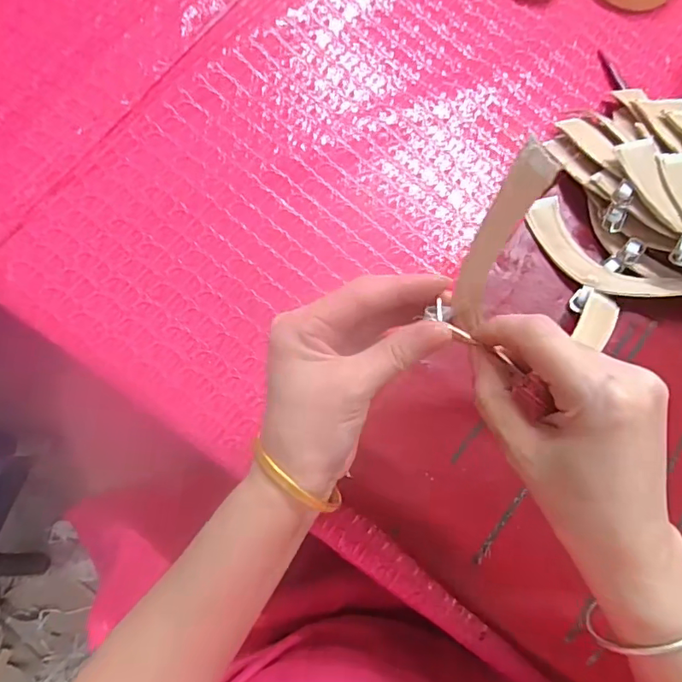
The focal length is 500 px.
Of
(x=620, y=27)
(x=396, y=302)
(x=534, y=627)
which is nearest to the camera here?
(x=396, y=302)

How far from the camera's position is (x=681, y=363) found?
13.39 inches

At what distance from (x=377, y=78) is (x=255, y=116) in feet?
0.34

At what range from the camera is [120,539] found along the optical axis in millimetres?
433

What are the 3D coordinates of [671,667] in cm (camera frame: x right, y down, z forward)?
(13.9, 13.7, 19.1)

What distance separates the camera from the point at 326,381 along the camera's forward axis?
8.73 inches

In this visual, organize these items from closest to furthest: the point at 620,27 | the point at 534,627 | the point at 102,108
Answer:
1. the point at 534,627
2. the point at 102,108
3. the point at 620,27

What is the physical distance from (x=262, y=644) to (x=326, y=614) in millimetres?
56

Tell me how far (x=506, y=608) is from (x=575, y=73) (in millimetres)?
417

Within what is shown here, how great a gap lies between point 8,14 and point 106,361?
0.27 m

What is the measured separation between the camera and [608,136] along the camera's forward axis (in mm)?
356

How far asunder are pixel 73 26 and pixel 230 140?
14.3 cm

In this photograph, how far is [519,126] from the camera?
405 millimetres

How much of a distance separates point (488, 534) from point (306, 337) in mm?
187

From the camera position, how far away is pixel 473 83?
1.348 ft

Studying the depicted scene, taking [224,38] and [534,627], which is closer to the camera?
[534,627]

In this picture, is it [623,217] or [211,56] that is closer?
[623,217]

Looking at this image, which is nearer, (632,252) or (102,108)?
(632,252)

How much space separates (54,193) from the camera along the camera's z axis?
37.3 cm

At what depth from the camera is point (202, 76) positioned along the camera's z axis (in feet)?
1.30

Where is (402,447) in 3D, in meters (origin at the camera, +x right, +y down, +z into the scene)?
(0.041, 0.071, 0.320)

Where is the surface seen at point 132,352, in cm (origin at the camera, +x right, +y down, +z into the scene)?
(-14.0, 1.0, 35.0)

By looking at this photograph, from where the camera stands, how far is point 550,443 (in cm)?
18.8
